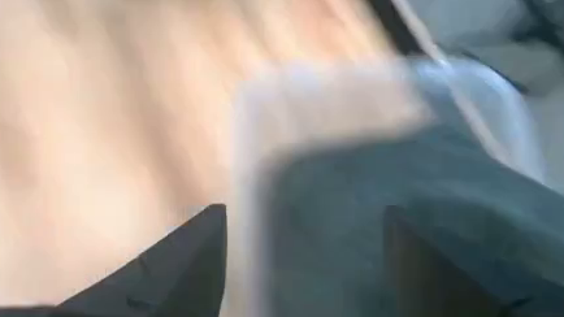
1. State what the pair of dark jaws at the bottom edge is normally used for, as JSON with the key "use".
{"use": "gripping and picking up objects"}
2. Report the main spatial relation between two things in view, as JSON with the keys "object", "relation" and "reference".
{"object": "dark blue-green cloth", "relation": "in", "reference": "translucent plastic container"}
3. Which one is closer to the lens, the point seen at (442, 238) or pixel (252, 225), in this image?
The point seen at (442, 238)
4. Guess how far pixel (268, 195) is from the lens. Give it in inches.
14.9 in
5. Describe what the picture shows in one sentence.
A blurry view past two dark gripper fingers shows a translucent plastic container with dark blue-green cloth in it, beside a light wood-toned surface.
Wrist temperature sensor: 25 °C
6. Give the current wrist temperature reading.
25 °C
